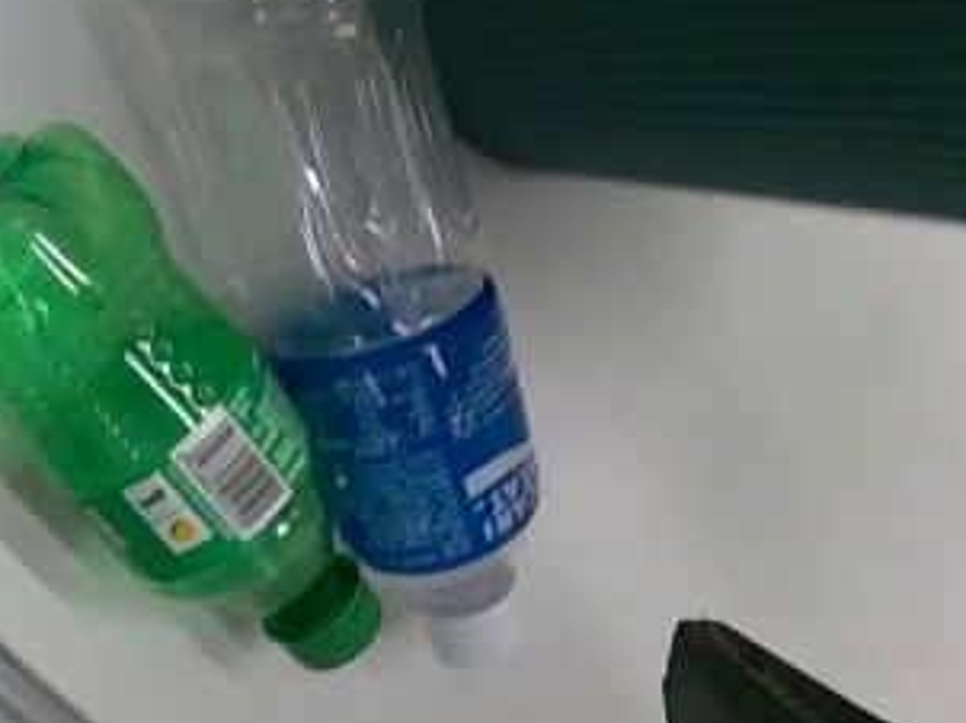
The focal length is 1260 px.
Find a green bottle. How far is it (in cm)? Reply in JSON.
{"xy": [36, 283], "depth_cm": 26.3}
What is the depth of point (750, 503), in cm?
51.1
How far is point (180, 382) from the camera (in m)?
0.282
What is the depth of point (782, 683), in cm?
11.6
